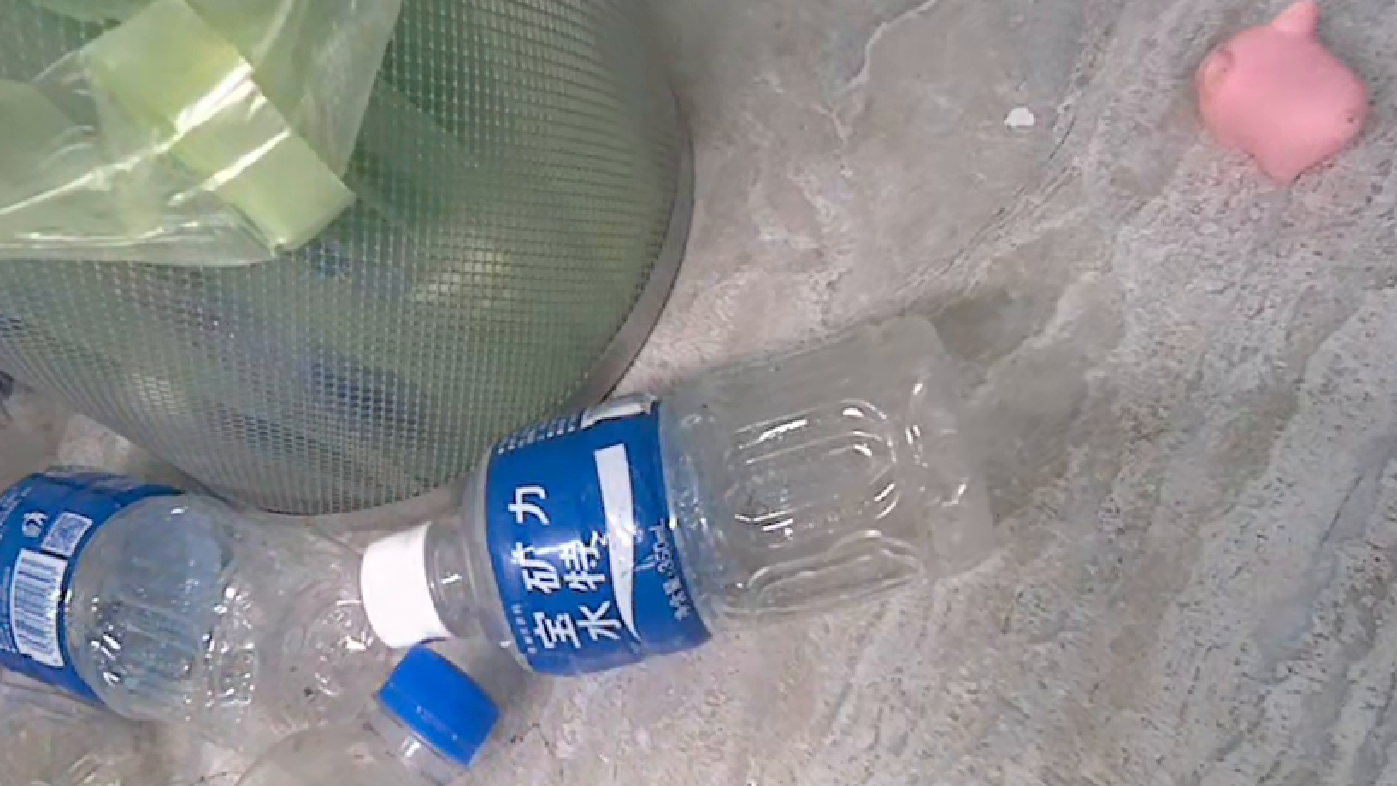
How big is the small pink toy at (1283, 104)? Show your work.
True span ≈ 3.9 cm
Endpoints: (1241, 31), (1318, 164)
Apparent span = √((1318 - 1241)² + (164 - 31)²) = 154 px
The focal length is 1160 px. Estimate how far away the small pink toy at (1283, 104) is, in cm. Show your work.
Distance = focal length × true span / apparent span = 1160 × 3.9 / 154 = 29.4 cm
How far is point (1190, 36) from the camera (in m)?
0.346
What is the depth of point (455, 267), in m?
0.289
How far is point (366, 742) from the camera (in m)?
0.303
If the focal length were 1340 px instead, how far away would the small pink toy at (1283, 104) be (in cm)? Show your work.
Distance = focal length × true span / apparent span = 1340 × 3.9 / 154 = 33.9 cm
